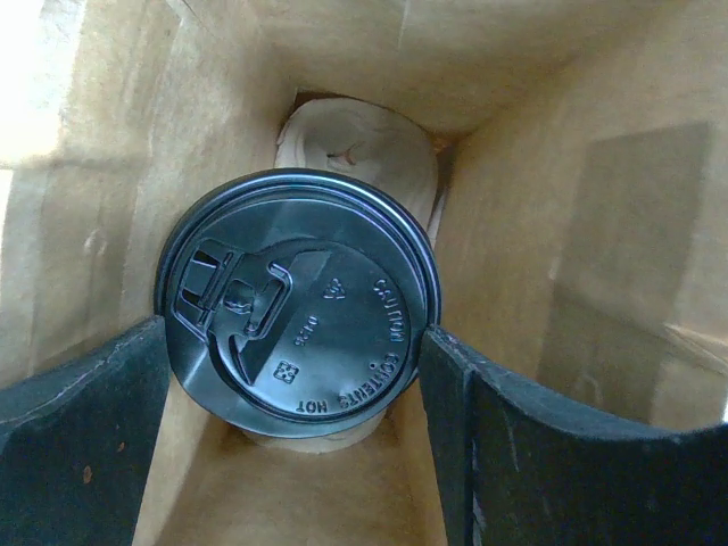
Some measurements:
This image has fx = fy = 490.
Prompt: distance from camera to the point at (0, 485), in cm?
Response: around 6.3 cm

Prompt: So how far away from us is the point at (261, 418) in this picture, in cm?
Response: around 14.7 cm

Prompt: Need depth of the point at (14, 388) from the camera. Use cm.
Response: around 8.6 cm

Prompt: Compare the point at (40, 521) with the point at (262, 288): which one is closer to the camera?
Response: the point at (40, 521)

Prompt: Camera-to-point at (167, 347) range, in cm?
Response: around 13.7 cm

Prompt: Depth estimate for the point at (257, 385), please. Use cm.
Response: around 14.2 cm

